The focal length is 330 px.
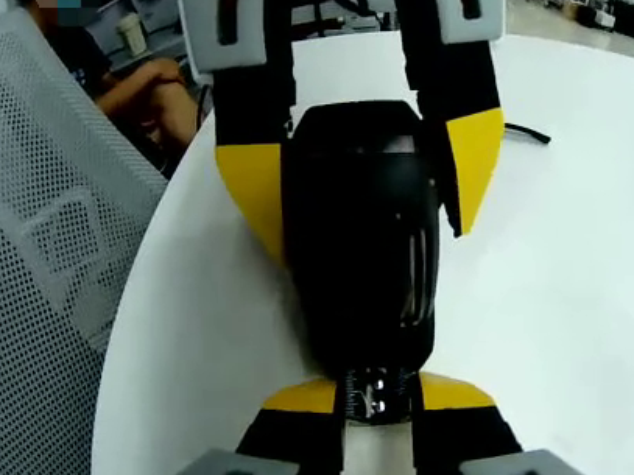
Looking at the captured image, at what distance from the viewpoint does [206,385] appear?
140 millimetres

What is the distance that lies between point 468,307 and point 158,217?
0.21m

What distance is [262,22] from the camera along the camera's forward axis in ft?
0.27

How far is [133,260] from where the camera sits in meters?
0.22

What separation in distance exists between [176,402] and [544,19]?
4257mm

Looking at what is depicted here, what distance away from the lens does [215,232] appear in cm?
19.8

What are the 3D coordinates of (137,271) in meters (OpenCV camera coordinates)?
(-0.118, 0.023, 0.192)

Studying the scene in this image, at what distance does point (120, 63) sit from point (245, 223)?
117.3 centimetres

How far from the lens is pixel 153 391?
0.14m

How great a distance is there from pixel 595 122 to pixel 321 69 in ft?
0.93

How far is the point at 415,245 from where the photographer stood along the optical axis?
87 mm

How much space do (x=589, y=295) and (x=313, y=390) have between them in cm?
14.2

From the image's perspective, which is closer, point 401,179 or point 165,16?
point 401,179

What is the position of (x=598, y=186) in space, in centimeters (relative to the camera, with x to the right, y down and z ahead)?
(18.9, -3.4, 16.1)

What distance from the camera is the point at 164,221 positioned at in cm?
21.5

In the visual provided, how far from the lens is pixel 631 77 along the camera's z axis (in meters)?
0.25

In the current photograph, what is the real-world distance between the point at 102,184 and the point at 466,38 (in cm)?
23.9

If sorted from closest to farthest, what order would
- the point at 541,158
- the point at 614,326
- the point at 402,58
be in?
the point at 614,326 → the point at 541,158 → the point at 402,58

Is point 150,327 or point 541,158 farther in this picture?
point 541,158

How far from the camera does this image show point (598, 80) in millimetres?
248

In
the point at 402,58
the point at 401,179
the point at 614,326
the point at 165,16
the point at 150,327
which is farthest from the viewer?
the point at 165,16

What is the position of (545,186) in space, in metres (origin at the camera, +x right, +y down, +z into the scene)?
(0.144, -0.032, 0.171)

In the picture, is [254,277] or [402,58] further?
[402,58]
